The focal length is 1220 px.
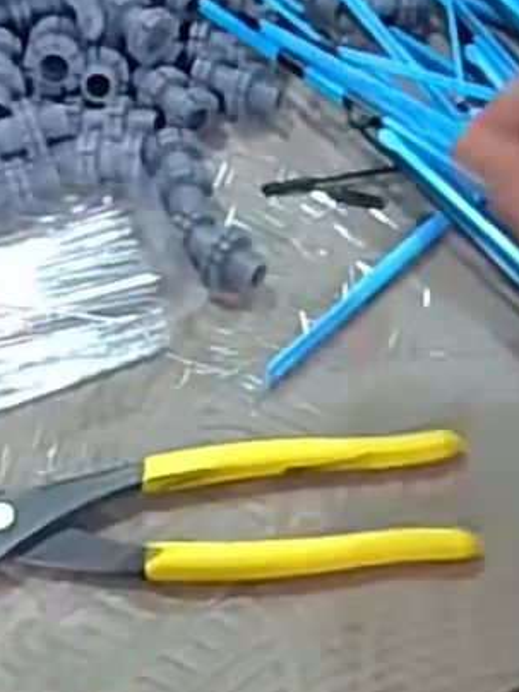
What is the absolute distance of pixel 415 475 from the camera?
420mm

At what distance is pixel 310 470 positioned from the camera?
16.52 inches

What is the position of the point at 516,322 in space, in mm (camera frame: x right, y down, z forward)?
(95, -9, 451)

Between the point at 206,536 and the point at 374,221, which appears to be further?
the point at 374,221

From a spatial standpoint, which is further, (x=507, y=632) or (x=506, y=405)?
(x=506, y=405)

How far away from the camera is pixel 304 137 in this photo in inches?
19.99

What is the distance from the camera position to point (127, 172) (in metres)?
0.481

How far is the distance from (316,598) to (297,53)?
223 millimetres

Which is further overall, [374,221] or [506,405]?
[374,221]

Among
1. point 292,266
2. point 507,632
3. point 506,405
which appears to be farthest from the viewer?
point 292,266

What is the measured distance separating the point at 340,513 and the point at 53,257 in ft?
0.509

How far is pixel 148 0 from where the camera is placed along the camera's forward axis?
0.508 metres

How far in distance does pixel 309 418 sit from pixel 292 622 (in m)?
0.075

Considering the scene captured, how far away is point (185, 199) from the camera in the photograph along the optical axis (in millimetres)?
475

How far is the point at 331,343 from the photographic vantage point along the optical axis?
45.2cm

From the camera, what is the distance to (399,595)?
0.398m

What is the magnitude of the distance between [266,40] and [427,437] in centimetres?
18.4

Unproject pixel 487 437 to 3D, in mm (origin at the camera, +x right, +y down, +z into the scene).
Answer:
(79, 31, 423)

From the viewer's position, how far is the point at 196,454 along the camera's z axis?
41.8 centimetres

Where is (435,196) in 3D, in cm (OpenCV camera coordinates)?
(6.8, -5.7, 46.4)

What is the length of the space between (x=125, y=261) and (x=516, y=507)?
17.4cm

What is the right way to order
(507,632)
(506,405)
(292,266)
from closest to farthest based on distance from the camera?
(507,632)
(506,405)
(292,266)
